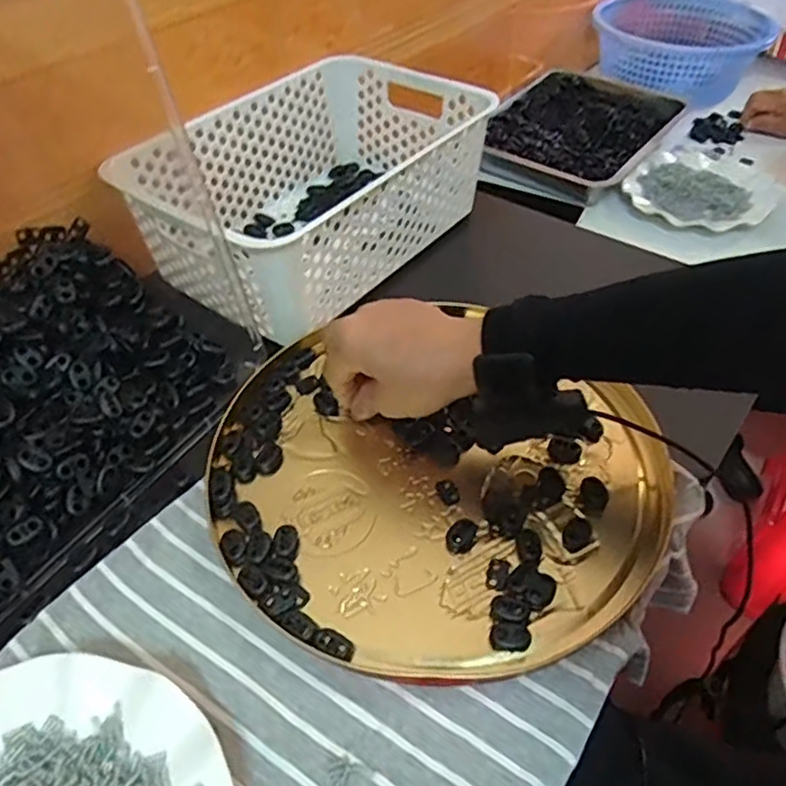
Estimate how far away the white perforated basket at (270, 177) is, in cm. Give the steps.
Endpoints: (165, 281), (491, 91)
Physical span ≈ 33.9 cm
Span in pixels = √((491 − 165)² + (281 − 91)²) = 377 px
Focal length ≈ 650 px
Distance = focal length × physical span / span in pixels = 650 × 33.9 / 377 = 58.4 cm
